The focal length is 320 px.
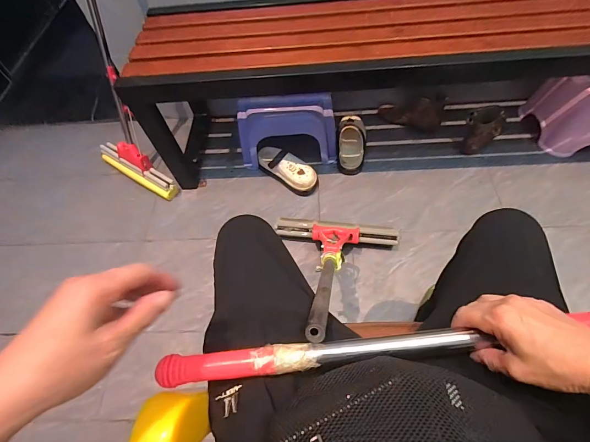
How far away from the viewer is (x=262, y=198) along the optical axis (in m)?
1.187

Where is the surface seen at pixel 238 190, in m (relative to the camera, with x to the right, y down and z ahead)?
(-0.210, -0.113, 1.197)

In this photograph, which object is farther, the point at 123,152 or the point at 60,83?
the point at 60,83

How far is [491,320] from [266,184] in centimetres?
95.7

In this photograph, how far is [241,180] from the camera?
1207mm

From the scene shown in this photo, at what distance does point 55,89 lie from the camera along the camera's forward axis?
1.494 meters

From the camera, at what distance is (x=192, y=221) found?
113.3cm

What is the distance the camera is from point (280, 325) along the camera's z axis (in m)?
0.394

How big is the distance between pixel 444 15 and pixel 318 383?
1.238m

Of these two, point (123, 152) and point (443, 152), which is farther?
point (443, 152)

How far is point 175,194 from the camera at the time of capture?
3.881ft

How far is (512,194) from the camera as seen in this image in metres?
1.125

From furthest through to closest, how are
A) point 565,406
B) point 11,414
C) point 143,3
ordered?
point 143,3 > point 565,406 > point 11,414

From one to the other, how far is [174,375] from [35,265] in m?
1.086

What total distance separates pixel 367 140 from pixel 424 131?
22.5 cm

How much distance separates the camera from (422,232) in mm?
1053

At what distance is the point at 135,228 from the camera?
1115 millimetres

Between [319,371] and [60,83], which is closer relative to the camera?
[319,371]

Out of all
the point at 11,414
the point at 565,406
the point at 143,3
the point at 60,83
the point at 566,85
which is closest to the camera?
the point at 11,414

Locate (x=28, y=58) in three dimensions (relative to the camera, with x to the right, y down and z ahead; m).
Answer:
(-1.233, -0.752, 1.490)

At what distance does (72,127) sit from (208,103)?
0.630 meters

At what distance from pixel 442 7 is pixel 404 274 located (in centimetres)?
89.9

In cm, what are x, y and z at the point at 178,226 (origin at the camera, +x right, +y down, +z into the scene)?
(-40.6, 2.0, 111.9)
